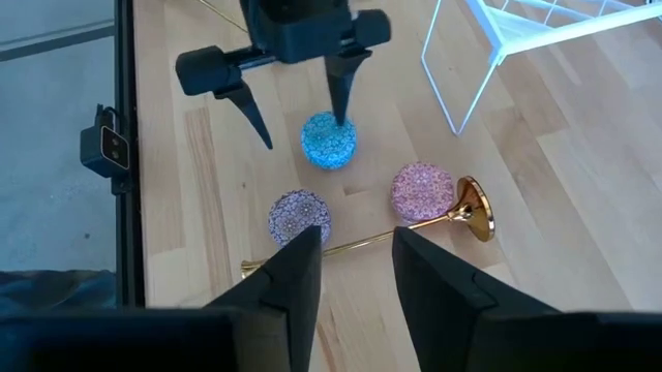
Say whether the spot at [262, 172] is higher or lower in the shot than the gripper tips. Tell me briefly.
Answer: In the shot, the spot at [262, 172] appears higher than the gripper tips.
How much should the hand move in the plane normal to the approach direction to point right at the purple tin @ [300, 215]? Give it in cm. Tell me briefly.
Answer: The gripper should go 4.1 centimetres left and 9.3 centimetres down.
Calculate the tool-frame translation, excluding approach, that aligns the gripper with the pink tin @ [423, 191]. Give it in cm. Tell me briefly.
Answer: It's 8.4 centimetres right and 7.0 centimetres down.
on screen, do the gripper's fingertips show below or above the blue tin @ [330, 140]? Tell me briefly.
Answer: In the photo, the gripper's fingertips are below the blue tin @ [330, 140].
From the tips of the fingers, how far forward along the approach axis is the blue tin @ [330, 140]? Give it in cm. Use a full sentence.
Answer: The approach-axis offset between the TCP and the blue tin @ [330, 140] is 26.6 centimetres.
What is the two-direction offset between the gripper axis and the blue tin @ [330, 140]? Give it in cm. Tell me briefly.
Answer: Shift 1.0 centimetres left and 2.8 centimetres down.
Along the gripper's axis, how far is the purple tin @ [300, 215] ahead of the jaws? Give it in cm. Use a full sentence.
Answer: The remaining forward travel before the fingers are even with the purple tin @ [300, 215] is 21.1 centimetres.
